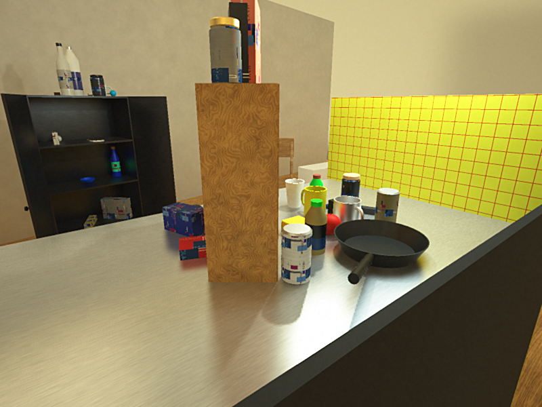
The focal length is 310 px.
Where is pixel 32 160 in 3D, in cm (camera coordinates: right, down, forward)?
(-136.8, -24.6, 179.6)

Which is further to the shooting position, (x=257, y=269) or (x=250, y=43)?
(x=250, y=43)

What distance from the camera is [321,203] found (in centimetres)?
79.7

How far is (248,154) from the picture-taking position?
0.611m

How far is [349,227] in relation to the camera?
3.037 feet

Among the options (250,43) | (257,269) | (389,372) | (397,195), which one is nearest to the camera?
(389,372)

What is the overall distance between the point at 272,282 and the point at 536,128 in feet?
3.044

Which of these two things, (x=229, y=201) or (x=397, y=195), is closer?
(x=229, y=201)

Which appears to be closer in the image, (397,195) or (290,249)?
(290,249)

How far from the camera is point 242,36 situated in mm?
702

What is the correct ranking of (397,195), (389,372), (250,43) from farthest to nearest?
1. (397,195)
2. (250,43)
3. (389,372)

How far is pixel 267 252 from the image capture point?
67.4 centimetres

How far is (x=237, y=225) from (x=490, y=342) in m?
0.603

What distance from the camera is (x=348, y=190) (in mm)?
1147

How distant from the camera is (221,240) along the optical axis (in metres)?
0.667

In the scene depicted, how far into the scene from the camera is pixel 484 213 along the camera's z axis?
110.0 cm

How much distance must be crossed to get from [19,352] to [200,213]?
51.5 cm

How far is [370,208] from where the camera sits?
1.113 m

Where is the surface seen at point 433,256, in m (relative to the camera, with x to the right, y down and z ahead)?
(0.423, 0.137, 0.817)

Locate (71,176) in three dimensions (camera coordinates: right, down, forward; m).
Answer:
(-1.479, -0.203, 2.324)

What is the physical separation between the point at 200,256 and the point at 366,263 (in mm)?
409

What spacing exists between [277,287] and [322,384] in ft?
1.283

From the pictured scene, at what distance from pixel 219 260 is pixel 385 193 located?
55.3 cm
